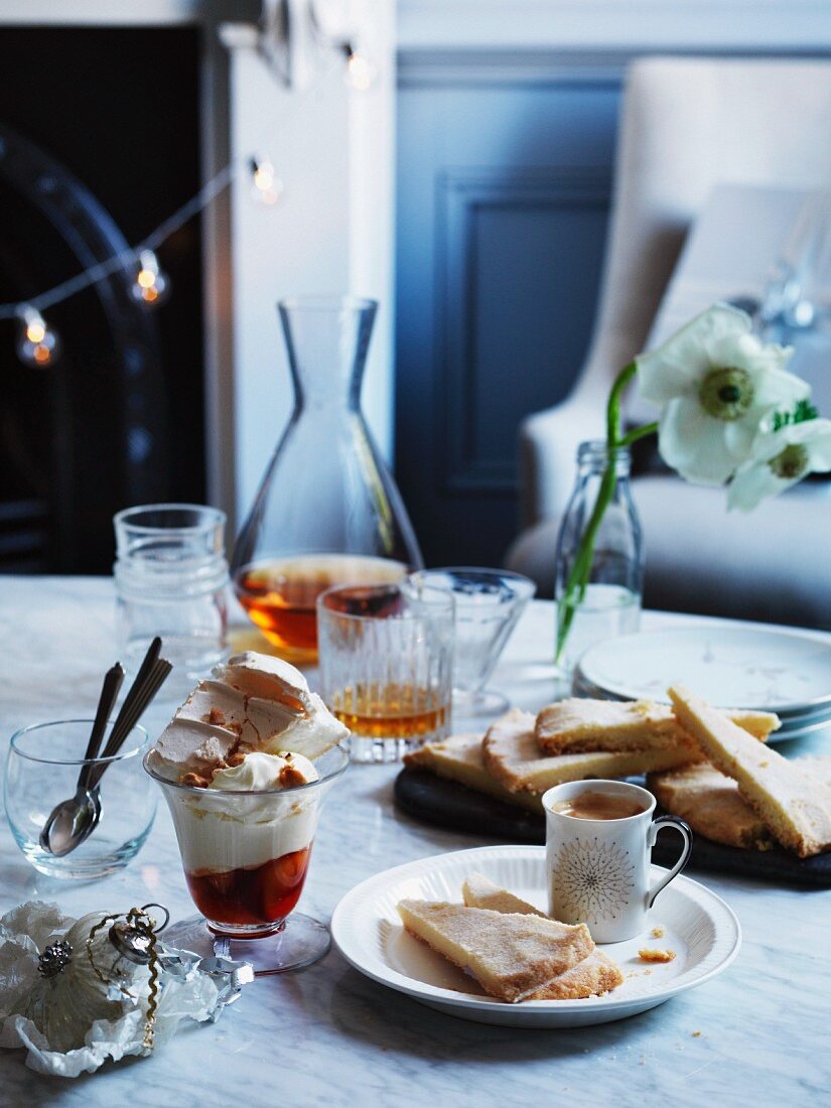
### From where this photo was taken, how far away is the point at (693, 455)?
123.2 cm

### From the camera's point of view, how much farther is the shortbread wedge @ (628, 727) than the glass dessert cup on stem @ (251, 867)?
17.0 cm

### Let me know the depth of the pavlova dessert.
90.7 cm

### For this image, is the camera closer to the point at (109, 852) or not, when compared with the point at (376, 539)? Reply YES or NO.
YES

